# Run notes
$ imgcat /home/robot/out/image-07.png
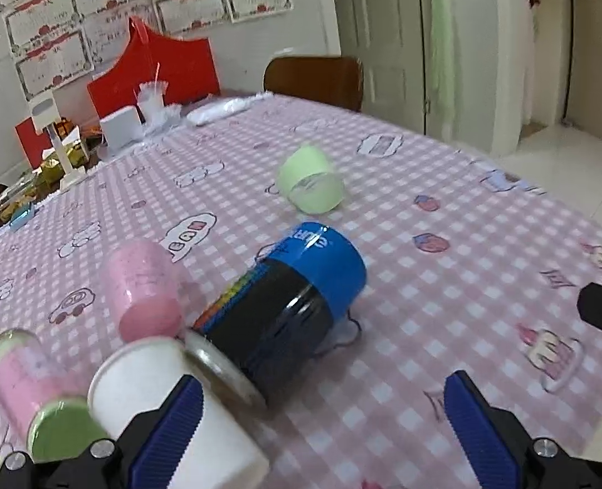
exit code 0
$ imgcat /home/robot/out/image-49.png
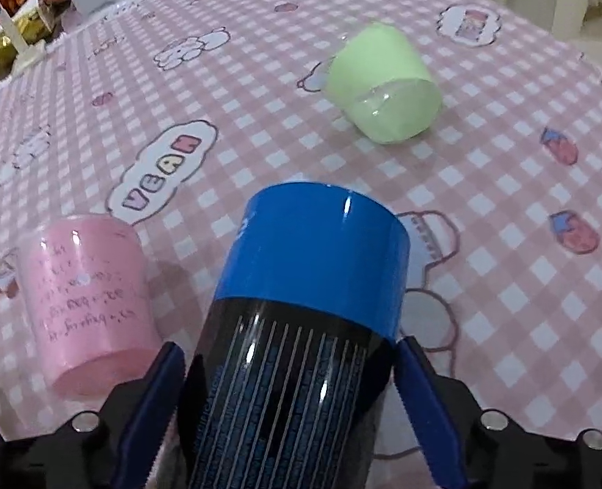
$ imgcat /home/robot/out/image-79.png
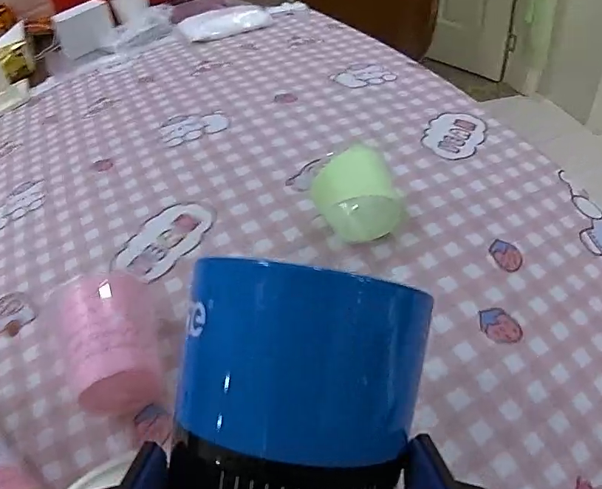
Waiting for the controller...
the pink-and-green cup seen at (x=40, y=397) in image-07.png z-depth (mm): 146
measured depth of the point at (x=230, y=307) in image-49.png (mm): 105
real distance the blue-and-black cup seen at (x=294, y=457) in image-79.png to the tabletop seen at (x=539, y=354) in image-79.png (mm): 238
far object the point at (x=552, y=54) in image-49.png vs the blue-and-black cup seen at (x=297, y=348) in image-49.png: point at (x=552, y=54) in image-49.png
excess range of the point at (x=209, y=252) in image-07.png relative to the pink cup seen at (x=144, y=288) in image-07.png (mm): 109
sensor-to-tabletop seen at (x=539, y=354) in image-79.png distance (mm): 262
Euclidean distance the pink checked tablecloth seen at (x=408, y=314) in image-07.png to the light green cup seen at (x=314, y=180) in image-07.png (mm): 157
